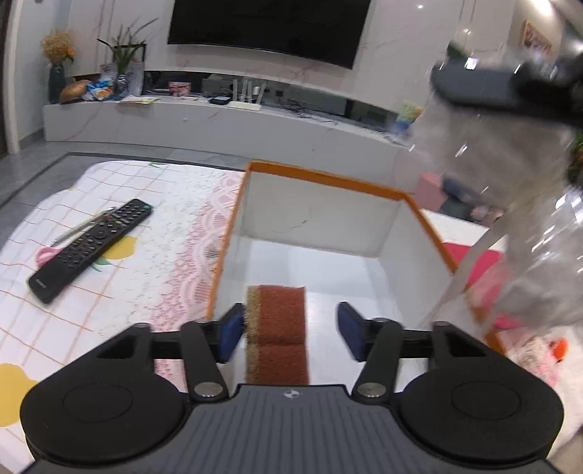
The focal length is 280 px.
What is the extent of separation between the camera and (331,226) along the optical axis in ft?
1.23

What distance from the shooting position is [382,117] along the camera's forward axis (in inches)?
69.34

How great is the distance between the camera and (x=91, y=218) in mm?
346

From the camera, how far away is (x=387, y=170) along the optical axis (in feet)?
5.63

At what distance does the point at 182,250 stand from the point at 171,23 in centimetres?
172.0

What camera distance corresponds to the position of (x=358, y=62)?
1.51m

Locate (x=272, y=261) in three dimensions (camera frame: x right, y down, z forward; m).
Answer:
(-0.024, 0.031, 0.354)

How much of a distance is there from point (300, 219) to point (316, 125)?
1345 millimetres

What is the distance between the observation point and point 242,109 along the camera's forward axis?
1.49 meters

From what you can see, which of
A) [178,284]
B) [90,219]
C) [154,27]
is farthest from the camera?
[154,27]

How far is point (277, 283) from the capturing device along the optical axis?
1.066 feet

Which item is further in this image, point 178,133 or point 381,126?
point 381,126

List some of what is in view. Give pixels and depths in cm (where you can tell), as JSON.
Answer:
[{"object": "rust-brown scouring sponge", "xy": [277, 329]}, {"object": "black remote control", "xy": [91, 251], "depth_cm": 28.3}]

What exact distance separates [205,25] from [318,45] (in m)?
0.70

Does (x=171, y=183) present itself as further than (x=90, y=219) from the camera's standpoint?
Yes

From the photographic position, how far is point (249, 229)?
0.38m

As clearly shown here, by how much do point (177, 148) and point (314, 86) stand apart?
3.155ft

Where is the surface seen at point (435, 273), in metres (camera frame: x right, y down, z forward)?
(0.148, 0.037, 0.259)
